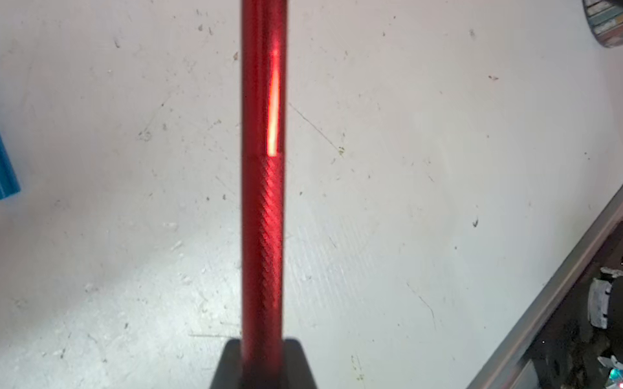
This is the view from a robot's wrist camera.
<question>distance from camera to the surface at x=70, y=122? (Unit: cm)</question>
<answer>I'd estimate 14.5 centimeters.</answer>
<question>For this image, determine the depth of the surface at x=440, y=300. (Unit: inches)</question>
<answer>Depth: 11.0 inches.</answer>
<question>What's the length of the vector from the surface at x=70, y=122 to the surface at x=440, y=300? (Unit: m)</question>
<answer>Roughly 0.223 meters.</answer>
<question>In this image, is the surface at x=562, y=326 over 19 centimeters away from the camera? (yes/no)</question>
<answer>Yes</answer>
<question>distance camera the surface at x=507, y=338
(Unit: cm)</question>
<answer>Its depth is about 32.3 centimeters.</answer>
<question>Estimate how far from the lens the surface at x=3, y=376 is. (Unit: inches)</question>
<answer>It's 5.4 inches away.</answer>
